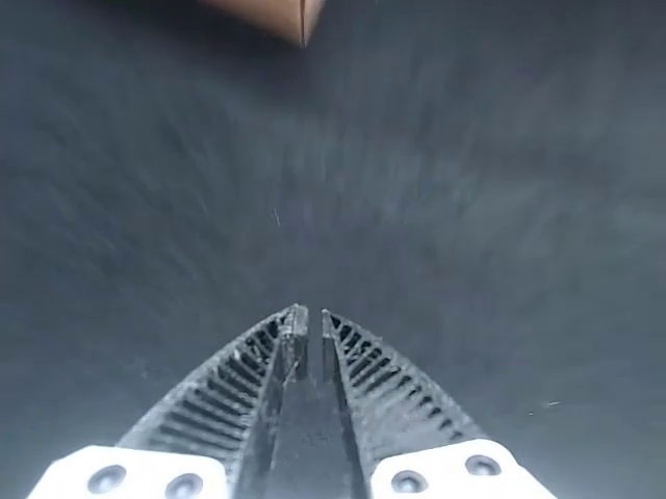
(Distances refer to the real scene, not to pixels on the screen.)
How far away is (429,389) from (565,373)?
0.136 meters

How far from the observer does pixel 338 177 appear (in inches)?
8.49

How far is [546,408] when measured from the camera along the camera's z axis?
20.1 cm

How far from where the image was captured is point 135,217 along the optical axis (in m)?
0.207

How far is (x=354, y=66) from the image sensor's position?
22.7 centimetres

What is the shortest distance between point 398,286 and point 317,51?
0.118 metres

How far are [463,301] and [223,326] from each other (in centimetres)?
10.5

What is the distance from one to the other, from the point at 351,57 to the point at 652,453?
8.70 inches

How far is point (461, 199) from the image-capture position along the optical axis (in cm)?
21.7

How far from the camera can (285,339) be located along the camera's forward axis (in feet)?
0.393

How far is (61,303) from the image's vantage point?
0.199 m

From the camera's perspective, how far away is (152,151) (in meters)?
0.213

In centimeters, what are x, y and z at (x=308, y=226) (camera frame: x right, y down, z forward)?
(-0.9, -0.8, 21.1)

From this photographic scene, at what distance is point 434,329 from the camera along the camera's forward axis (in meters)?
0.205

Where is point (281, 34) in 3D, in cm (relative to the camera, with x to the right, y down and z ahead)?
(-2.3, -10.0, 22.8)

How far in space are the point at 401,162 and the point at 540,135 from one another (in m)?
0.069

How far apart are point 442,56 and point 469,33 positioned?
0.064ft

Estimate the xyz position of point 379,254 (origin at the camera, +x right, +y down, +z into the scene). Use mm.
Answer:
(22, 5, 210)
